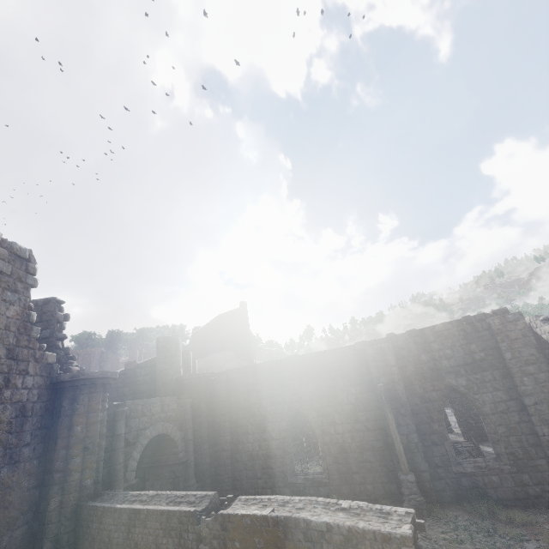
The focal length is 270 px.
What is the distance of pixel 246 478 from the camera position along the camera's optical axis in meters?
14.6

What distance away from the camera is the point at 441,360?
1290 centimetres

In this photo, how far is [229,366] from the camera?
41.8 meters

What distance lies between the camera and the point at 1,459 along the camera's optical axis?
7.73 m

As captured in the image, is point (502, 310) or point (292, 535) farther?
point (502, 310)

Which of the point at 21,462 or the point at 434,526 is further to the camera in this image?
the point at 434,526

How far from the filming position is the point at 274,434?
14719 millimetres

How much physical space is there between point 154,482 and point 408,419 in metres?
12.7

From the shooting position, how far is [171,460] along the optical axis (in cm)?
1372

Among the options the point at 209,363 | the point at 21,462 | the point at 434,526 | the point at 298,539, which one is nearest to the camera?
the point at 298,539

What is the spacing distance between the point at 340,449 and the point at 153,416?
30.0 ft

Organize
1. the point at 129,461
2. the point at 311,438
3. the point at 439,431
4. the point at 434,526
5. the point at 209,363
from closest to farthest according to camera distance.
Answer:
the point at 434,526
the point at 129,461
the point at 439,431
the point at 311,438
the point at 209,363

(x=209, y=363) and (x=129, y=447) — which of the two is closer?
(x=129, y=447)

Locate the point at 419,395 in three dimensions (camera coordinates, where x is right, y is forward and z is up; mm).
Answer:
(6759, 12836, -5676)

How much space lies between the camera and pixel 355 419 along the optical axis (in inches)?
531

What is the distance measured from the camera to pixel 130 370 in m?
16.7

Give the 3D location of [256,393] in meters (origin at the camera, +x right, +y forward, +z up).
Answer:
(-1.07, 15.89, -6.88)

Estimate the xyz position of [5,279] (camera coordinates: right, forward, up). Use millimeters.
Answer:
(-8496, 8672, -149)

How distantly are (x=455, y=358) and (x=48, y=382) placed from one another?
16.7m

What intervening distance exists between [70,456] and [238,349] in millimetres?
41820

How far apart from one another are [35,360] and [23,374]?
0.60m

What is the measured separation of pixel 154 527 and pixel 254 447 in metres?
8.66

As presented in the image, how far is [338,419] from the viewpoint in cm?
1378
